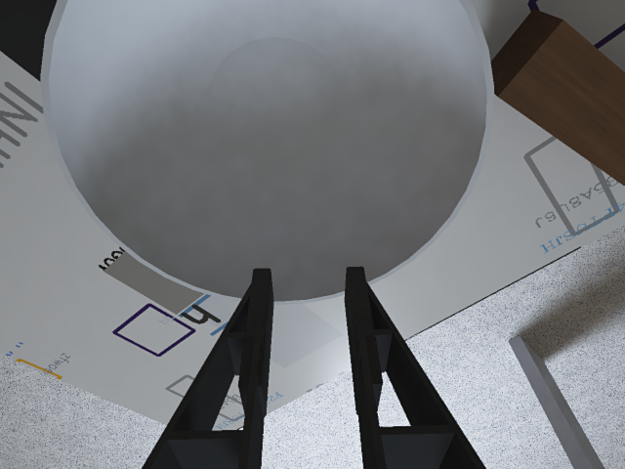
Query: whats the distance gripper tips -> the block
Result: Around 6.8 inches, I'd say.
Query: Relative to my gripper, is the bowl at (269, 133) on the left or the right?
Result: From what I can see, left.
Query: How much does the wrist need to advance for the fingertips to be even with the bowl?
Result: Around 5.4 inches forward.
